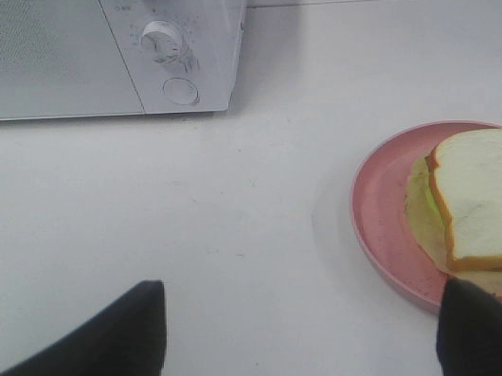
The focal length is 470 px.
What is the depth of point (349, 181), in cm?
47.0
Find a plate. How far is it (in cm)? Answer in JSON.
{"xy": [382, 228], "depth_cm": 42.1}
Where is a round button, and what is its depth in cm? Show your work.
Pixel: (180, 90)
Edges: (164, 91), (197, 91)
Apparent span = 197 - 164 = 33 px
Real span: about 3.5 cm
Distance = focal length * real span / apparent span = 470 * 3.5 / 33 = 49.8 cm
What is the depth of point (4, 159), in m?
0.52
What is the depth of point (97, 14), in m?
0.43
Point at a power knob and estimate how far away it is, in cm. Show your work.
Pixel: (163, 43)
Edges: (148, 55), (175, 28)
Apparent span = sqrt((175 - 148)^2 + (55 - 28)^2) = 38 px
Real span: about 3.6 cm
Distance = focal length * real span / apparent span = 470 * 3.6 / 38 = 44.5 cm
